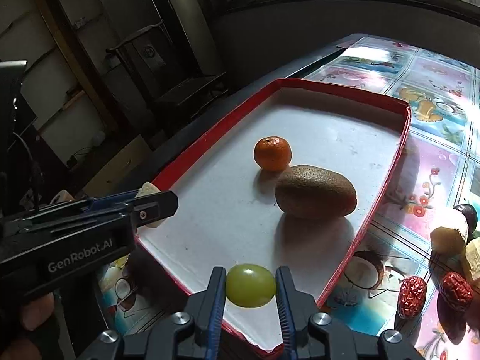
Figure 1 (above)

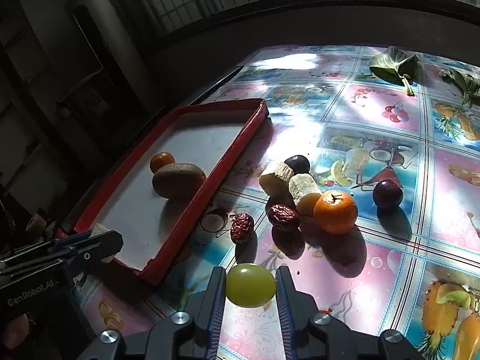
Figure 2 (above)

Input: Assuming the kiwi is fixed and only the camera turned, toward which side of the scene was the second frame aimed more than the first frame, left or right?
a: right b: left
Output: a
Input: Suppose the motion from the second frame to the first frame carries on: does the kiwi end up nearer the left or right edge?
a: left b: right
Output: b
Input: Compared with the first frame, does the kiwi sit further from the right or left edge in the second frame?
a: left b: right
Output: b
